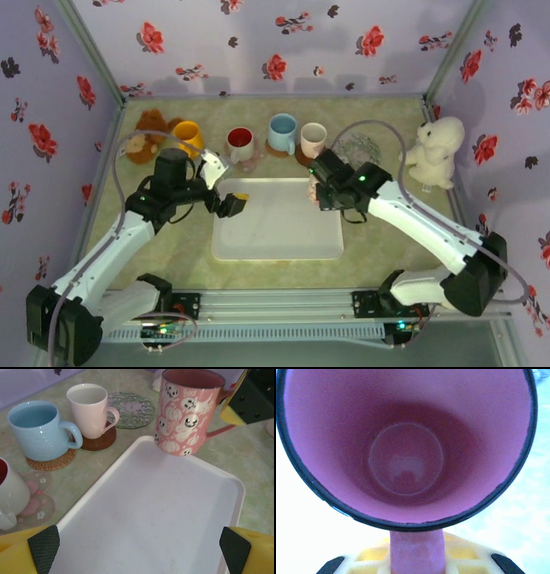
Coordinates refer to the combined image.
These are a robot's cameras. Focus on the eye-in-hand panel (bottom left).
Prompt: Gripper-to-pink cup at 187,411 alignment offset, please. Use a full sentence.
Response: In the plane perpendicular to the gripper's axis, the tool must move to align with the pink cup at 187,411 by 64 mm right and 32 mm up.

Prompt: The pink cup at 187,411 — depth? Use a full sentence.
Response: In this image, the depth of the pink cup at 187,411 is roughly 229 mm.

